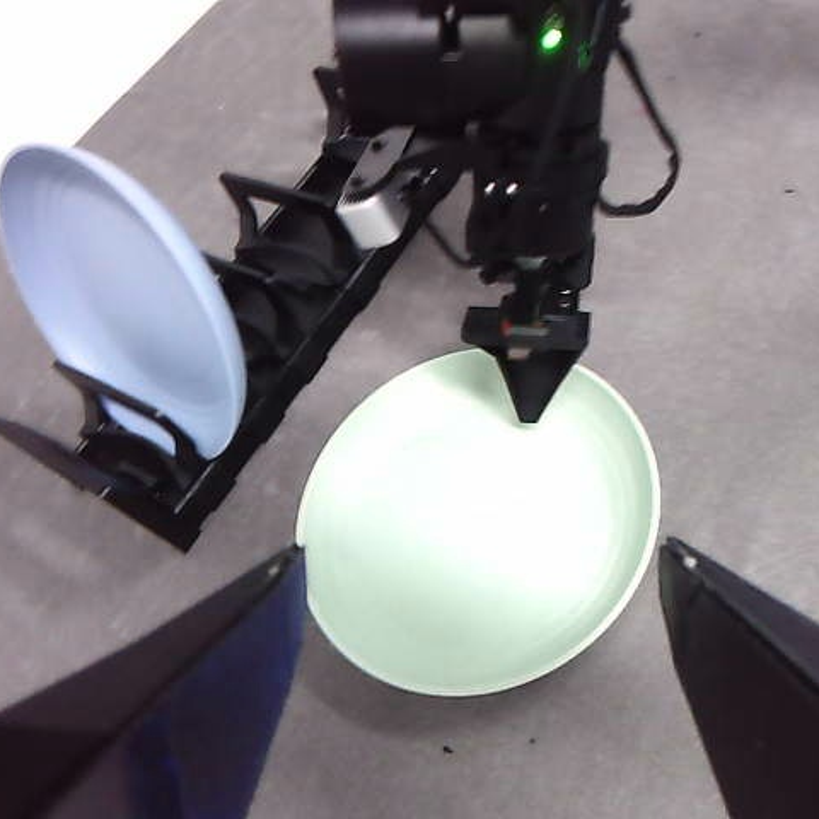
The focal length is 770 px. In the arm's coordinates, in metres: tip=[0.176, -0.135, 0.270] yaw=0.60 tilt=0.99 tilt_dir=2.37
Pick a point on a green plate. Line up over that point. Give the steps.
Green plate: pixel (471, 562)
Going straight down, the gripper lands at: (657, 798)
Gap right in the image ≈ -0.085 m
Gap up in the image ≈ 0.119 m
Image right, in the arm's axes = (cos(yaw), sin(yaw)) = (cos(0.60), sin(0.60)) = (0.825, 0.565)
Image up, in the arm's axes = (-sin(yaw), cos(yaw)) = (-0.565, 0.825)
Move = gap right × image right + gap up × image up = -0.085 × (0.825, 0.565) + 0.119 × (-0.565, 0.825) = (-0.137, 0.050) m
Target = tip + move = (0.176, -0.135) + (-0.137, 0.050) = (0.039, -0.085) m
Length of the move = √((-0.137)² + 0.050²) = 0.146 m
Already lined up (within 0.02 m)? 0.146 ≥ 0.02, so no
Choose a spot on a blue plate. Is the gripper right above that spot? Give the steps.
Blue plate: pixel (115, 284)
Going straight down, the gripper lands at: (657, 798)
Gap right in the image ≈ -0.278 m
Gap up in the image ≈ 0.277 m
Image right, in the arm's axes = (cos(yaw), sin(yaw)) = (cos(0.60), sin(0.60)) = (0.825, 0.565)
Image up, in the arm's axes = (-sin(yaw), cos(yaw)) = (-0.565, 0.825)
Move = gap right × image right + gap up × image up = -0.278 × (0.825, 0.565) + 0.277 × (-0.565, 0.825) = (-0.386, 0.071) m
Target = tip + move = (0.176, -0.135) + (-0.386, 0.071) = (-0.210, -0.064) m
Length of the move = √((-0.386)² + 0.071²) = 0.392 m
Lined up (within 0.02 m)? 0.392 ≥ 0.02, so no
